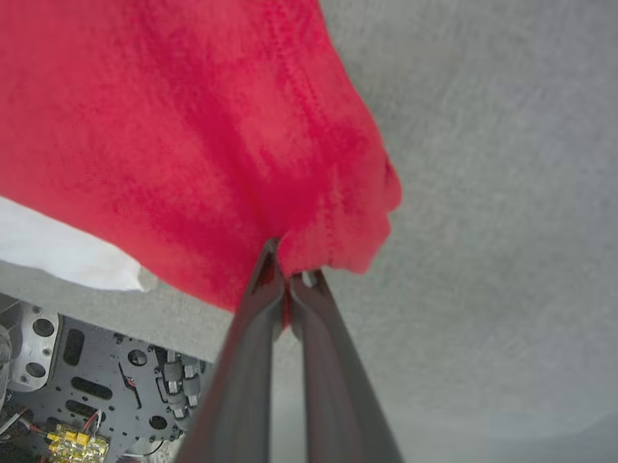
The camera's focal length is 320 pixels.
> What's the distance from my viewpoint to the point at (595, 108)?
5.3 in.
> Depth check: which is nearer the camera, the point at (580, 339) or the point at (476, 149)?
The point at (476, 149).
> Camera-to-point at (489, 328) range?
6.1 in.
> The point at (533, 375) and the point at (414, 266): which one is nearer to the camera?
The point at (414, 266).
> What's the distance to the point at (562, 264) from the camera position?
5.8 in.
